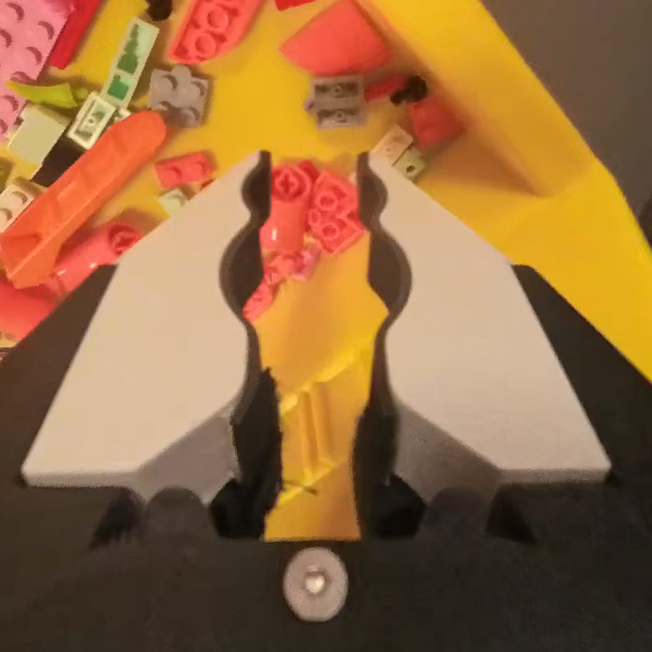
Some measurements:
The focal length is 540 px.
Point (x=151, y=477) appears at a camera distance of 7 centimetres.
The camera sees point (x=520, y=130) at a depth of 12 centimetres.
Measured from the camera, point (x=560, y=38) is 15 centimetres away.
The distance from the camera to point (x=339, y=595) is 6 centimetres.
For point (x=271, y=145) versus point (x=211, y=298), closer to the camera is point (x=211, y=298).
The direct distance between point (x=339, y=595) and point (x=244, y=389) works out to 3 centimetres.
Looking through the camera, point (x=244, y=389) is about 8 centimetres away.
